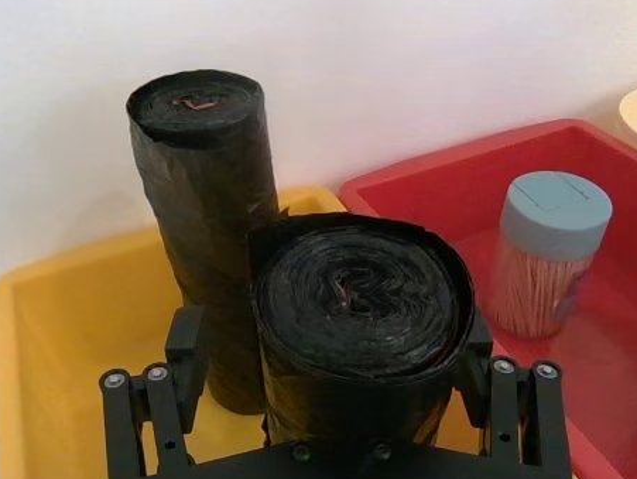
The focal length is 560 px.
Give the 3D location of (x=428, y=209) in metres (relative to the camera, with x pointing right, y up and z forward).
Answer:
(0.066, 0.018, 0.337)

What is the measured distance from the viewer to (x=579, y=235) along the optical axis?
0.25 meters

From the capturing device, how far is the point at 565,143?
13.91 inches

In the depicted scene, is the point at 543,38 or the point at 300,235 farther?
the point at 543,38

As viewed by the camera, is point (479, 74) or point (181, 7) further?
point (479, 74)

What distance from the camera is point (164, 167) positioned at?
17.5cm

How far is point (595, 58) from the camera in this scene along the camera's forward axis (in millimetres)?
367

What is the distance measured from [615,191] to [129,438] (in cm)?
30.9

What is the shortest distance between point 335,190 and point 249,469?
0.790 feet

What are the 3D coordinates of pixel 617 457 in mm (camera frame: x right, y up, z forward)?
(137, -100, 250)

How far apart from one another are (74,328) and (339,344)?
0.708ft

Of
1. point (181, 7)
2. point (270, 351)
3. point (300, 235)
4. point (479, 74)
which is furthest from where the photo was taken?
point (479, 74)

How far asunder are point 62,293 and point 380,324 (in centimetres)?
20.9

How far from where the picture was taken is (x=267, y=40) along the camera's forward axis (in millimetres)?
267

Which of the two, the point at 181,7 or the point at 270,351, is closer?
the point at 270,351

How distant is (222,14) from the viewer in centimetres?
25.2

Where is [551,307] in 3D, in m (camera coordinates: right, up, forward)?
(0.120, -0.035, 0.284)

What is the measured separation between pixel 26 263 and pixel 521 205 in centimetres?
24.3

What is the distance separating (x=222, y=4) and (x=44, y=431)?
19.4cm

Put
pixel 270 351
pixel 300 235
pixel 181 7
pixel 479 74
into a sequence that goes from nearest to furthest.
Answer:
pixel 270 351 → pixel 300 235 → pixel 181 7 → pixel 479 74

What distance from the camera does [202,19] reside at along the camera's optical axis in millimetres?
249

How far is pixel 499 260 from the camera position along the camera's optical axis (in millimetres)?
290

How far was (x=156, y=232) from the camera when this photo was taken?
28.1cm
